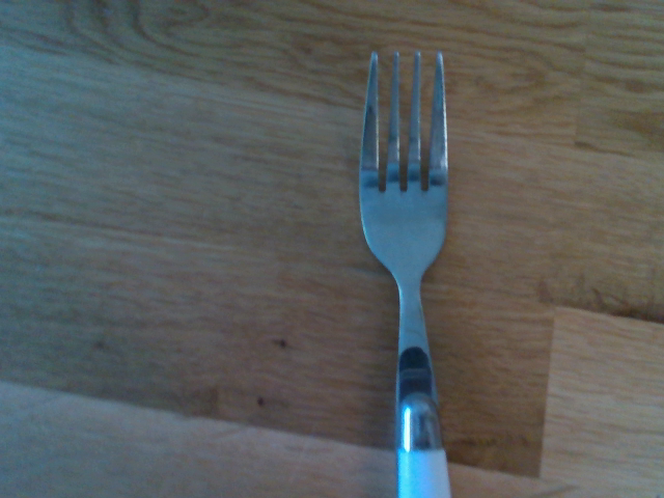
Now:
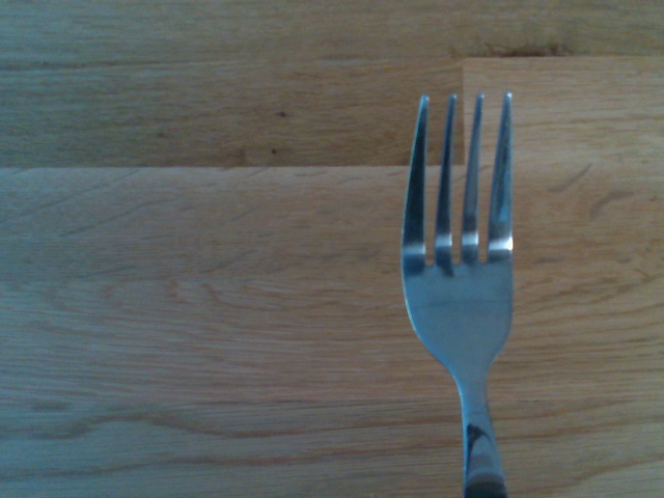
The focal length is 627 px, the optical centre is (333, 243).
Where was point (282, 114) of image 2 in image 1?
[282, 344]
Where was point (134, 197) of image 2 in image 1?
[43, 437]
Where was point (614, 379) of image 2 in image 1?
out of view
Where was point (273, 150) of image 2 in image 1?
[260, 400]
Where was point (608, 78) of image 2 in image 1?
out of view
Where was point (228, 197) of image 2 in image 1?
[180, 462]
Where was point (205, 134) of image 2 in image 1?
[165, 355]
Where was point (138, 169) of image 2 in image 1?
[57, 394]
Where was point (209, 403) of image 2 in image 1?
out of view
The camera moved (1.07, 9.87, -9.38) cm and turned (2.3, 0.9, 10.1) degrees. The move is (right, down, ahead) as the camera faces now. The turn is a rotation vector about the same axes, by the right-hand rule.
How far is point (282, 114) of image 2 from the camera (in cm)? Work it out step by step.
In image 1: (282, 344)
Lens distortion: small
With the camera's turn undone = (282, 344) rotated by (-2.3, -0.9, -10.1) degrees = (293, 378)
Shift in y = 378 - 114 = 264 px
Pixels from centre = 378 - 243 = 135 px
Depth = (focal length * move down - pixels from centre * move ahead) / shift = (627 * 9.87 - 135 * (-9.38)) / 264 = (6188.49 - (-1266.3)) / 264 = 7454.79 / 264 = 28.2 cm
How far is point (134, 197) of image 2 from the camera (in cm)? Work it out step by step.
In image 1: (43, 437)
Lens distortion: small
With the camera's turn undone = (43, 437) rotated by (-2.3, -0.9, -10.1) degrees = (68, 516)
Shift in y = 516 - 197 = 319 px
Pixels from centre = 516 - 243 = 273 px
Depth = (focal length * move down - pixels from centre * move ahead) / shift = (627 * 9.87 - 273 * (-9.38)) / 319 = (6188.49 - (-2560.74)) / 319 = 8749.23 / 319 = 27.4 cm
